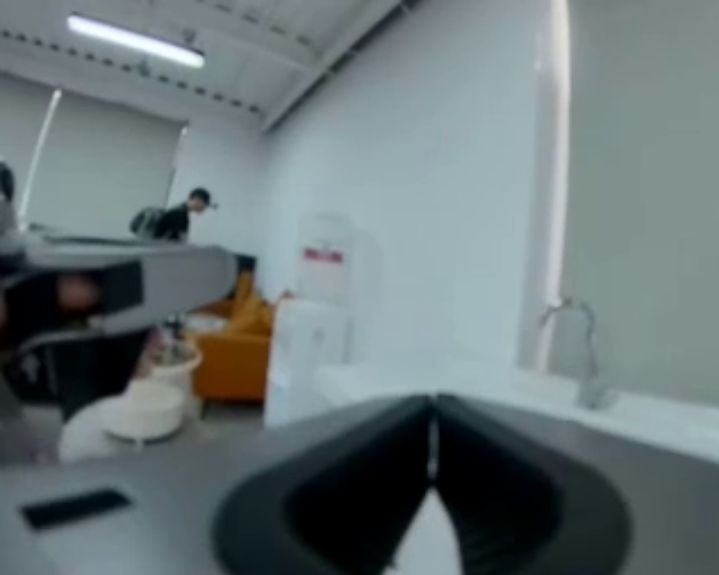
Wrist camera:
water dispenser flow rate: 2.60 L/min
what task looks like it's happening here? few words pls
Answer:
unclear, gripper is empty
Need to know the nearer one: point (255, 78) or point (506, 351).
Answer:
Point (506, 351).
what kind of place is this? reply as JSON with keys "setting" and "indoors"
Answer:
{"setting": "white-walled room, like an office or lab", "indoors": true}
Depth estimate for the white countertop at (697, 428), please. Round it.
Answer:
0.5 m.
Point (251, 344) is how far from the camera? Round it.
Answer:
2.2 m.
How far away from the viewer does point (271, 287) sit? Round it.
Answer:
3.3 m.
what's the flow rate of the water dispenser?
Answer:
The water dispenser's flow rate is 2.60 L/min.
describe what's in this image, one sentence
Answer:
A blurry wrist-camera view past a dark gripper shows a white-walled room with a curved metal faucet at a white counter, a water dispenser, orange seating and a person in a dark top and cap in the background.
